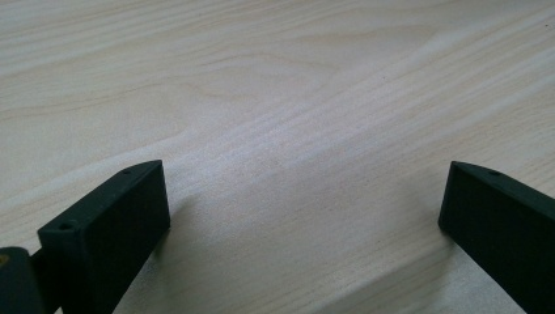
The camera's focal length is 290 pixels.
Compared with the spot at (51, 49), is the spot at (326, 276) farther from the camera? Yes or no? No
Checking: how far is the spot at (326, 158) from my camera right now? 15.5 cm
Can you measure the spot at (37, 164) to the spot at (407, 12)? 26.2 cm
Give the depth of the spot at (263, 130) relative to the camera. 16.3 cm
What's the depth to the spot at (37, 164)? 15.3 cm
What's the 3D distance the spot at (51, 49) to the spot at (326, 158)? 19.6 cm
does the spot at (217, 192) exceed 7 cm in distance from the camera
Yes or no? Yes
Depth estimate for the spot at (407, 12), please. 21.3 cm
